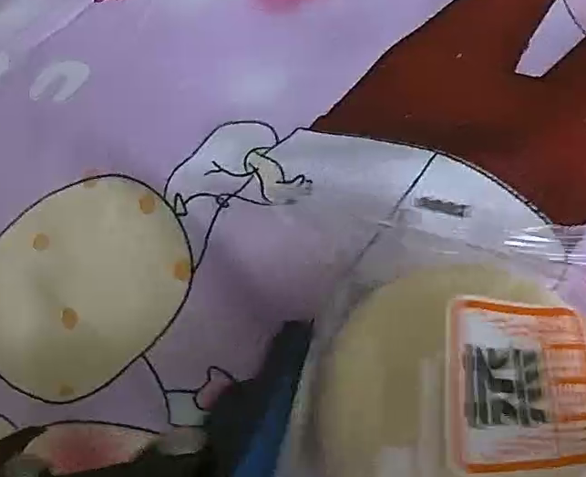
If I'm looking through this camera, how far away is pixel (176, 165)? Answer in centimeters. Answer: 15.1 cm
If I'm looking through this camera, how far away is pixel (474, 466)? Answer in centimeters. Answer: 7.6 cm
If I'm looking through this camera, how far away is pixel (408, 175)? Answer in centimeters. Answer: 14.1 cm
